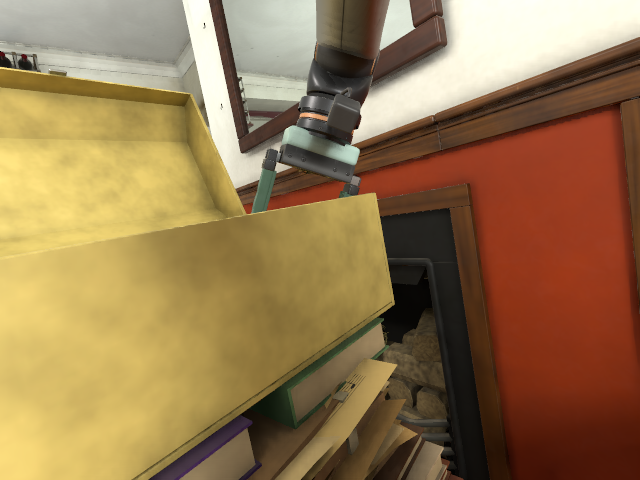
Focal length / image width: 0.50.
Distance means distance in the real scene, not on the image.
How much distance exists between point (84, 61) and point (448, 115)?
2.97 metres

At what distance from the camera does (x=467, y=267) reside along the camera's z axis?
77.8cm

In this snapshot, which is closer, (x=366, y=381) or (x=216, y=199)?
(x=366, y=381)

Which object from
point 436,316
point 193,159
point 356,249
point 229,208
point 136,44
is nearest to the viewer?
point 356,249

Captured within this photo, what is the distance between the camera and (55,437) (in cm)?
16.0

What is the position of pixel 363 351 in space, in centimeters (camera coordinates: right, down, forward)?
(4.5, 11.5, 34.1)

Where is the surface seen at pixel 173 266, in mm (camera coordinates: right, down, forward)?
(-92, 17, 208)

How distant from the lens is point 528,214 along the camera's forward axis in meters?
0.67

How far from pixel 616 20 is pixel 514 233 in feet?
1.26

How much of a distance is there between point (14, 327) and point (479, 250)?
31.41 inches

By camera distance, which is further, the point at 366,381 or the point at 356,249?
the point at 356,249

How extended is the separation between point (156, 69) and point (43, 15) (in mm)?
874

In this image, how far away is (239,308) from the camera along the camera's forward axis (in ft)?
0.79

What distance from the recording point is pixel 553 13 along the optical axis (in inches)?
22.97

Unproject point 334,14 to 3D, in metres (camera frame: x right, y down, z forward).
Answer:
(0.011, -0.170, 0.249)

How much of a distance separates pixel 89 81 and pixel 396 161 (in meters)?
0.66

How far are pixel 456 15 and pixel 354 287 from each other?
689mm

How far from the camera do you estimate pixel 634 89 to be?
512mm

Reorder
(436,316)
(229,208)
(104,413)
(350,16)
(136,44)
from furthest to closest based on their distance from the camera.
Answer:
(136,44), (436,316), (229,208), (350,16), (104,413)

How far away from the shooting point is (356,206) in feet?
1.18

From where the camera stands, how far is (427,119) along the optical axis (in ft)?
2.51

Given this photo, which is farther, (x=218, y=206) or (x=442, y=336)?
(x=442, y=336)

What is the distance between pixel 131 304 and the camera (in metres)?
0.19
